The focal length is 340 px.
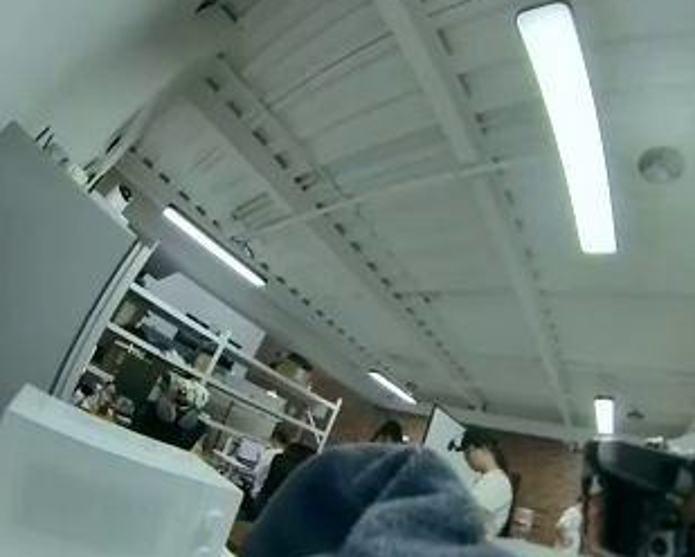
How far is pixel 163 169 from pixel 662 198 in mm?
4046

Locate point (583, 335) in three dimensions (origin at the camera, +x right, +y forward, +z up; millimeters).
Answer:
(2155, 2610, -431)

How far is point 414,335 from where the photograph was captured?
3.793 m

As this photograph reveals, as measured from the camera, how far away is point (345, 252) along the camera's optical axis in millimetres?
3123

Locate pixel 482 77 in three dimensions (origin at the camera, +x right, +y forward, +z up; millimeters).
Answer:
(591, 1533, 1010)

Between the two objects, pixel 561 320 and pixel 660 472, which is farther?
pixel 561 320

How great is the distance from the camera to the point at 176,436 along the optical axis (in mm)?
2083

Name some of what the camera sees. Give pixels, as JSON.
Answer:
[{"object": "microwave", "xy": [102, 497]}]

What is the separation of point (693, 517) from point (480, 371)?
4.582 metres

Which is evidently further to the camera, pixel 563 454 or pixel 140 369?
pixel 563 454

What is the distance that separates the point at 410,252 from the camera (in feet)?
9.550

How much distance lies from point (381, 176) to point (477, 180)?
77.2cm

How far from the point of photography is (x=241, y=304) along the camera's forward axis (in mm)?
4409

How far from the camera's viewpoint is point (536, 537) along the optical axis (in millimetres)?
3098

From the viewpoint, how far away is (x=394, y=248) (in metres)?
2.972

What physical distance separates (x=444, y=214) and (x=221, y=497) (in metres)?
2.233

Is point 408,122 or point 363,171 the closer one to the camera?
point 408,122

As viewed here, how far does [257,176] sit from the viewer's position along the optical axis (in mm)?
2626
